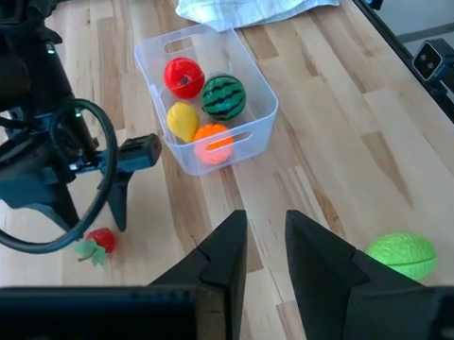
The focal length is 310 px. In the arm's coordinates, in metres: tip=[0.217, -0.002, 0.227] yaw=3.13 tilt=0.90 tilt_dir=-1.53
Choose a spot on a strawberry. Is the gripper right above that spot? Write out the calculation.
Strawberry: pixel (101, 242)
Spot straight below the gripper: (268, 314)
Error right in the picture ~ -0.186 m
Error up in the picture ~ 0.073 m
Picture right, in the arm's axes = (cos(yaw), sin(yaw)) = (cos(3.13), sin(3.13)) = (-1.000, 0.012)
Picture up, in the arm's axes = (-sin(yaw), cos(yaw)) = (-0.012, -1.000)
Move = error right * picture right + error up * picture up = -0.186 * (-1.000, 0.012) + 0.073 * (-0.012, -1.000) = (0.185, -0.075) m
Target = tip + move = (0.217, -0.002) + (0.185, -0.075) = (0.402, -0.077) m
Distance to move = sqrt(0.185**2 + (-0.075)**2) = 0.200 m
Lined up (within 0.02 m)? 0.200 >= 0.02, so no
